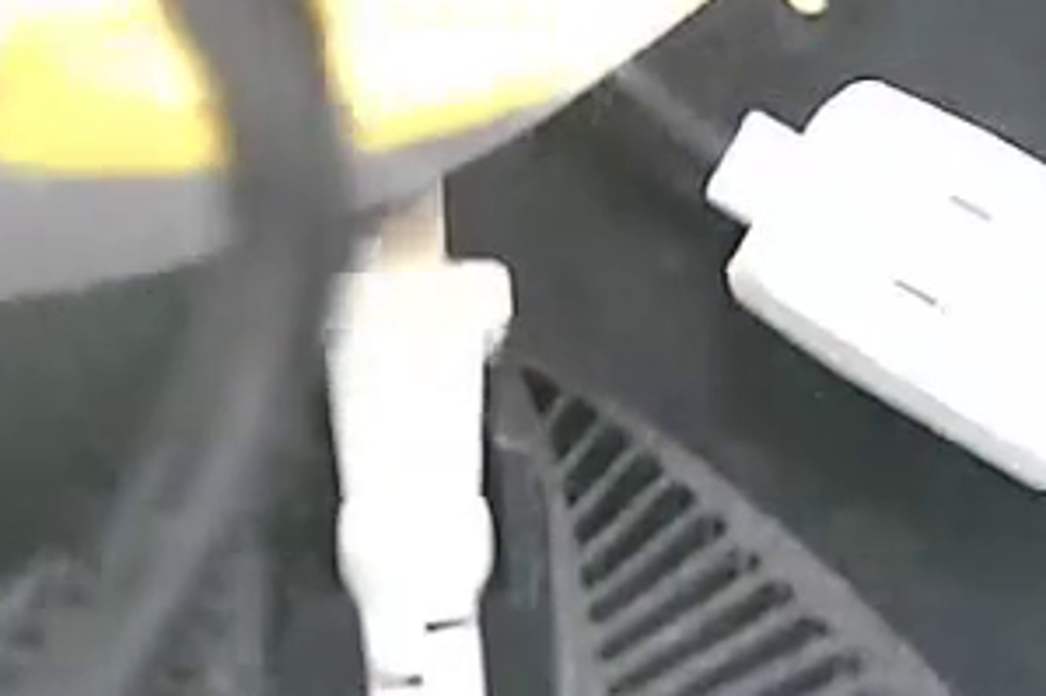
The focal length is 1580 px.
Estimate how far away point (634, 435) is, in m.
0.117
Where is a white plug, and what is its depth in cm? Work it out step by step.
Pixel: (421, 550)
Edge pixels: (337, 519), (491, 522)
Size in the image = √((491 − 337)² + (522 − 519)²) = 154 px
Actual size ≈ 1.2 cm
Distance from the camera = focal length × actual size / size in the image = 1580 × 1.2 / 154 = 12.3 cm
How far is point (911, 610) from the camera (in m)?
0.192
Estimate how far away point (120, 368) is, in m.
0.195
